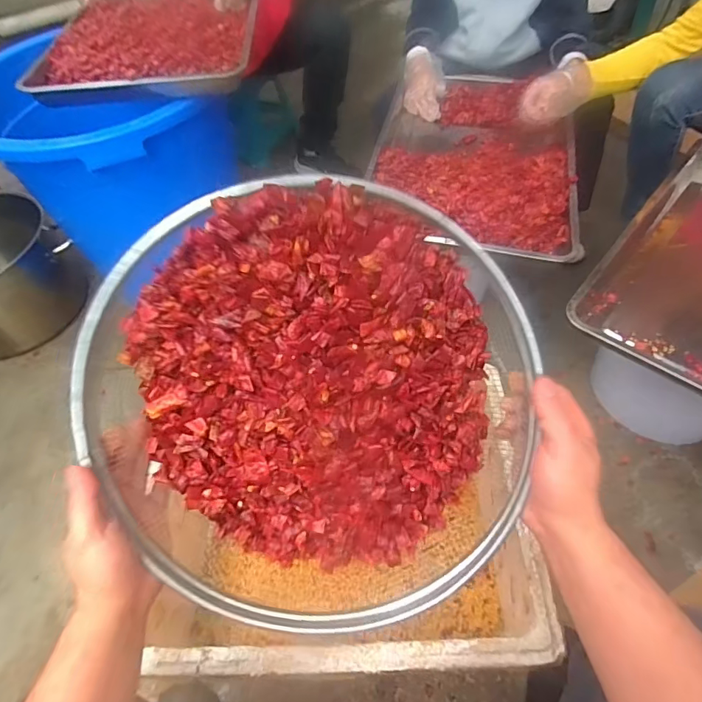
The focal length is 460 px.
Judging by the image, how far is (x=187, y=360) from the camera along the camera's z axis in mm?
393

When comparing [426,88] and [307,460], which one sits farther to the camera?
[426,88]

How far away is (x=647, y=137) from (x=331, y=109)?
0.92 m

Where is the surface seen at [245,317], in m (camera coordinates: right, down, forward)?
(-0.086, -0.027, 0.375)

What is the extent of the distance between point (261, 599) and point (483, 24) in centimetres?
134.5

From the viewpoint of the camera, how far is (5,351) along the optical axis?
1301 mm

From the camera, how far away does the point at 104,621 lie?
358 millimetres

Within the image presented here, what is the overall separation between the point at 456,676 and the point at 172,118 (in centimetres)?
107.2

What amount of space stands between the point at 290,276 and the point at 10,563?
1005 mm

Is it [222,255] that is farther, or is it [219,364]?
[219,364]

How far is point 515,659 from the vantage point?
1.835 feet

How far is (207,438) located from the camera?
0.42 meters

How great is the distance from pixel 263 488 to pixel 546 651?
0.42 meters

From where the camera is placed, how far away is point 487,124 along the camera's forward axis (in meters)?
1.05

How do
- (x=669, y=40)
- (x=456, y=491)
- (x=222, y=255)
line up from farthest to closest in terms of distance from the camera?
(x=669, y=40), (x=456, y=491), (x=222, y=255)

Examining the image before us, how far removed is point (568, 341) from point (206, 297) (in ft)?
3.39

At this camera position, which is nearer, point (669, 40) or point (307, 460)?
point (307, 460)

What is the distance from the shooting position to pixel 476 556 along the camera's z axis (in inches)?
16.26

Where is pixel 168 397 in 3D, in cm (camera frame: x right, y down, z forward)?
(-16.0, 4.0, 40.3)

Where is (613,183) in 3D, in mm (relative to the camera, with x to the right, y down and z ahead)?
(660, -423, 1156)

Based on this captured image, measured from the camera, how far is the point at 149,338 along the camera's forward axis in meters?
0.38

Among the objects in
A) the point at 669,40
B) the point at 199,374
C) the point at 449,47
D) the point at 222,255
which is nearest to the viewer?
the point at 222,255

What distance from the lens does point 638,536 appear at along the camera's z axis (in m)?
0.90
